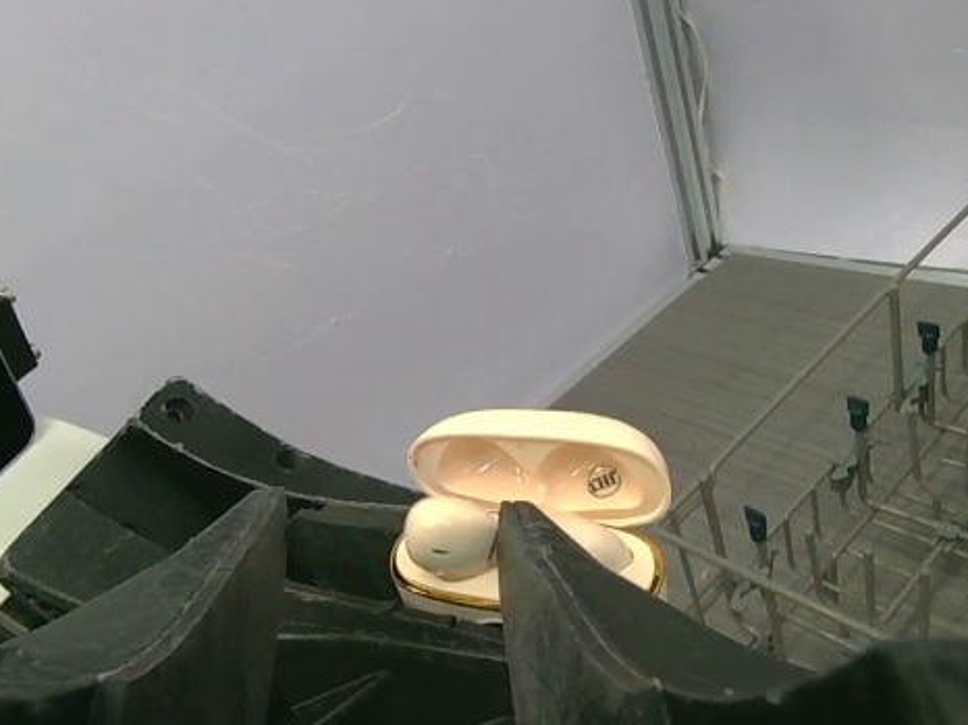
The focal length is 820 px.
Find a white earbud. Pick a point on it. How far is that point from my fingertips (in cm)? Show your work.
Where the fingertips would meet: at (388, 523), depth ≈ 14.9 cm
White earbud: at (449, 530), depth ≈ 15.7 cm
Ahead = object depth − fingertip depth = 15.7 − 14.9 = 0.8 cm
Right of the fingertips ≈ 1.2 cm
Down from the fingertips ≈ 0.2 cm
Total distance = √(ahead² + right² + down²) = √(0.8² + 1.2² + 0.2²) = 1.5 cm
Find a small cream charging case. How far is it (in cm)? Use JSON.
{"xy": [582, 466], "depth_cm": 15.2}
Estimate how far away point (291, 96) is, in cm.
62.3
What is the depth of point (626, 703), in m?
0.063
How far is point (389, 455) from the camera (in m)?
0.779
